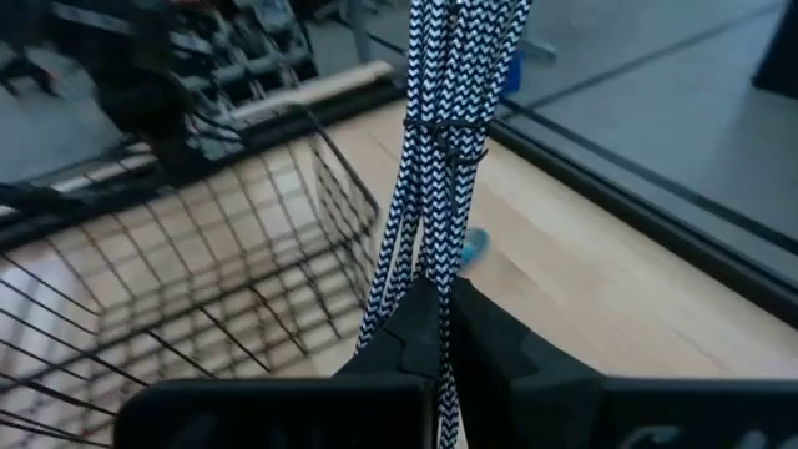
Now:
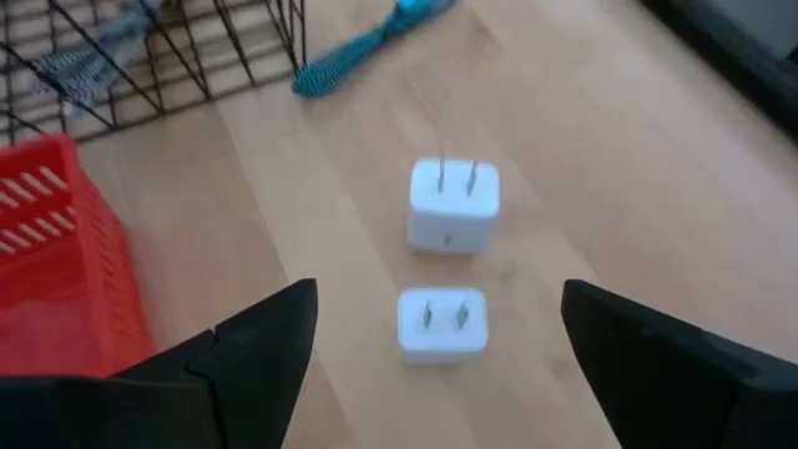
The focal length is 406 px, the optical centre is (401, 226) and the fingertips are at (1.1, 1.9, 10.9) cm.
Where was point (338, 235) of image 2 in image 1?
out of view
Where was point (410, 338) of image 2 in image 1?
out of view
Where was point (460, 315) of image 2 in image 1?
out of view
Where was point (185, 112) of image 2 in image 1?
[286, 369]
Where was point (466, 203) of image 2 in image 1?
out of view
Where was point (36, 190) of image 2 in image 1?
out of view
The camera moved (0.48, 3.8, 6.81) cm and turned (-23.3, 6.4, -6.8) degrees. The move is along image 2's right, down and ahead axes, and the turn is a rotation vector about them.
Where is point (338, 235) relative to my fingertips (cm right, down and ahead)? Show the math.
In image 1: out of view, so can't triangulate
Depth ~ 21.3 cm
Right of the camera = (x - centre x) * depth / focal length = (338 - 401) * 21.3 / 406 = -3.3 cm
Down from the camera = (y - centre y) * depth / focal length = (235 - 226) * 21.3 / 406 = 0.5 cm
From the fingertips = (right, down, depth) - fingertips = (-3.3, 0.5, 21.3) - (1.1, 1.9, 10.9) = (-4.4, -1.4, 10.4) cm
Would closing now pinch that exact spot? no
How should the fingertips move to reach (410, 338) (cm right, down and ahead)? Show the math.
In image 1: out of view, so can't triangulate
Depth ~ 14.9 cm
Right of the camera = (x - centre x) * depth / focal length = (410 - 401) * 14.9 / 406 = 0.3 cm
Down from the camera = (y - centre y) * depth / focal length = (338 - 226) * 14.9 / 406 = 4.1 cm
From the fingertips = (right, down, depth) - fingertips = (0.3, 4.1, 14.9) - (1.1, 1.9, 10.9) = (-0.8, 2.2, 4.0) cm
Would closing now pinch that exact spot? no
